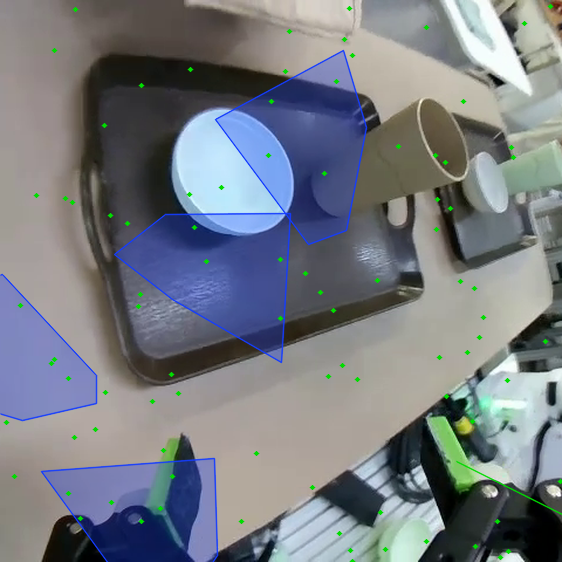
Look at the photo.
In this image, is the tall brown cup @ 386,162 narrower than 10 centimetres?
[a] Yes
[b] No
[a] Yes
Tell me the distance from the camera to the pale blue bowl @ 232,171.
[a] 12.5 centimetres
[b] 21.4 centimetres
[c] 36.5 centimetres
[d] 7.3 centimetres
[c] 36.5 centimetres
